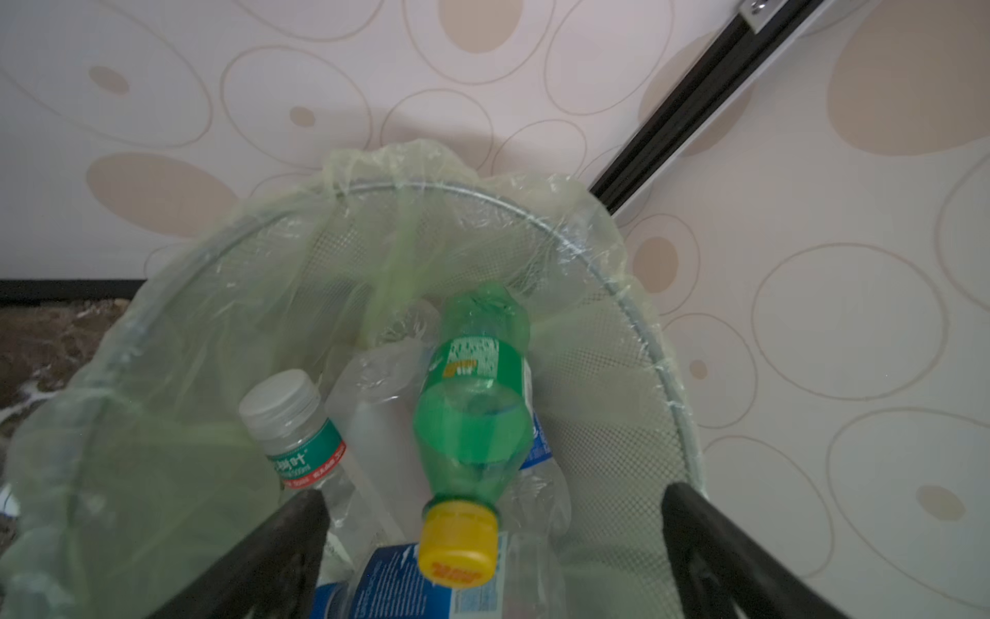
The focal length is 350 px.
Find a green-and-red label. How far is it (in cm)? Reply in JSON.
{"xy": [304, 465], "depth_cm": 21.0}
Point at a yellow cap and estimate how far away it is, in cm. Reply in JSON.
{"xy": [459, 542], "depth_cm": 13.1}
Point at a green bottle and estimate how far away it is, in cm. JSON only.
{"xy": [472, 424], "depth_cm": 16.5}
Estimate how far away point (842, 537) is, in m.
0.249
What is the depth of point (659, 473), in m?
0.201
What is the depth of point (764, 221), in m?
0.288
